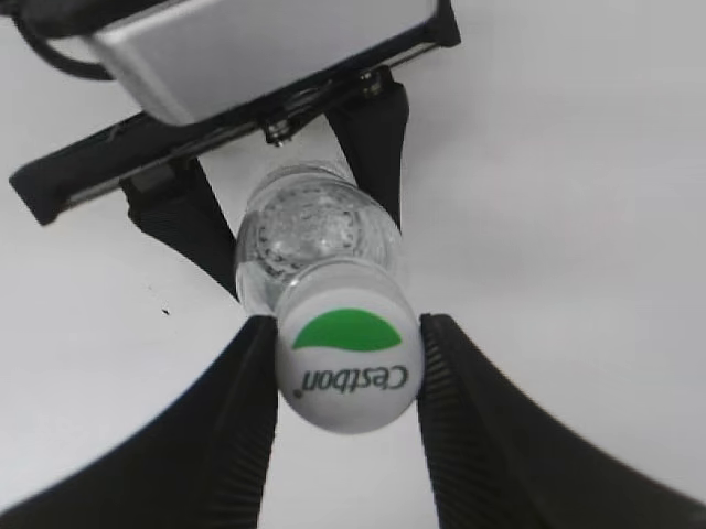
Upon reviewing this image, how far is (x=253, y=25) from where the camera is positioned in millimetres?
104

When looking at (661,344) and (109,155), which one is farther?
(661,344)

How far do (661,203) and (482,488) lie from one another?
28.6cm

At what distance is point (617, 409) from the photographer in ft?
1.075

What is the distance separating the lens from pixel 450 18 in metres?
0.200

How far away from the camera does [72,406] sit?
0.279 metres

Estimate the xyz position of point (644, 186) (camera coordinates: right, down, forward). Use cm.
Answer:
(16.1, -3.2, 30.4)

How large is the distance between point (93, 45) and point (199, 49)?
19 millimetres

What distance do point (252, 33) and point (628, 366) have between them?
0.306 m

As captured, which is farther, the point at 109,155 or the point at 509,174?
the point at 509,174

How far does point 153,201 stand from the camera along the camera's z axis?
185mm

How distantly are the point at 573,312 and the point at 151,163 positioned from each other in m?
0.241

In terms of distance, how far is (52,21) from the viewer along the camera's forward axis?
0.097 metres

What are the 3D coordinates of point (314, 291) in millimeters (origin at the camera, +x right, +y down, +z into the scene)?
(-8, 10, 111)

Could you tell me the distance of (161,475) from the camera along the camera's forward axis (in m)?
0.065

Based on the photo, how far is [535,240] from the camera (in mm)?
301

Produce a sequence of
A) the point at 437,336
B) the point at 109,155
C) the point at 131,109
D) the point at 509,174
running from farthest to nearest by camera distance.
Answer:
the point at 509,174
the point at 131,109
the point at 109,155
the point at 437,336

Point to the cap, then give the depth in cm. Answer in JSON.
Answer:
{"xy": [346, 358], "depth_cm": 10.7}
